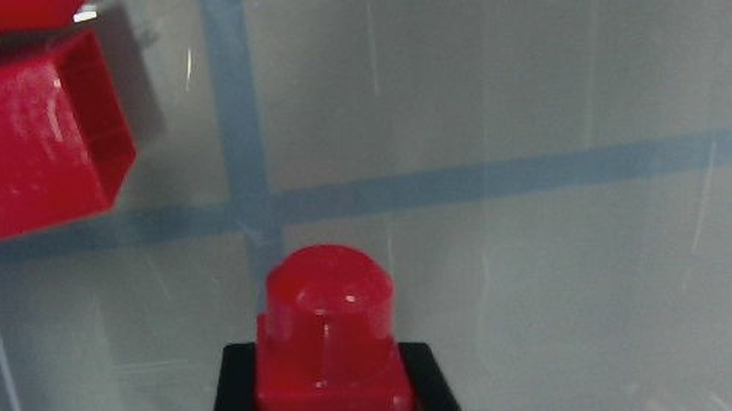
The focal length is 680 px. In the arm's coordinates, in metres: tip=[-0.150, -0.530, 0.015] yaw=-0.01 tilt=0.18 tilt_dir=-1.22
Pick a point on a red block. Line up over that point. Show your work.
Red block: at (15, 146)
Where the gripper would land: (326, 385)
Offset right in the image ~ -0.059 m
Offset up in the image ~ 0.066 m
Image right, in the arm's axes = (cos(yaw), sin(yaw)) = (cos(-0.01), sin(-0.01)) = (1.000, -0.010)
Image up, in the arm's axes = (-sin(yaw), cos(yaw)) = (0.010, 1.000)
Move = offset right * image right + offset up * image up = -0.059 * (1.000, -0.010) + 0.066 * (0.010, 1.000) = (-0.058, 0.067) m
New position = tip + move = (-0.150, -0.530) + (-0.058, 0.067) = (-0.208, -0.463) m
Length of the move = sqrt((-0.058)**2 + 0.067**2) = 0.089 m
Already lined up (within 0.02 m)? 0.089 >= 0.02, so no
